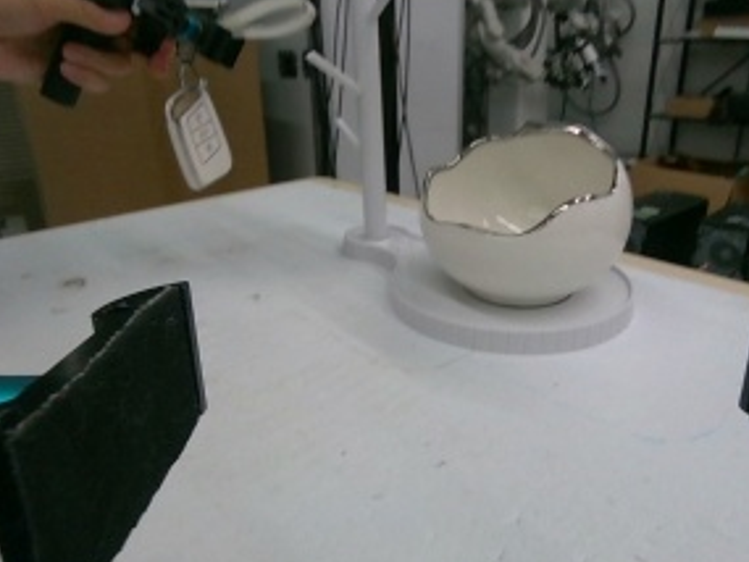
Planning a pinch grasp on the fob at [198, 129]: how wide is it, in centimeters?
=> 3.8
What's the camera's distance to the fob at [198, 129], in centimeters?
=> 38.7
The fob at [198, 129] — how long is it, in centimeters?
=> 6.3
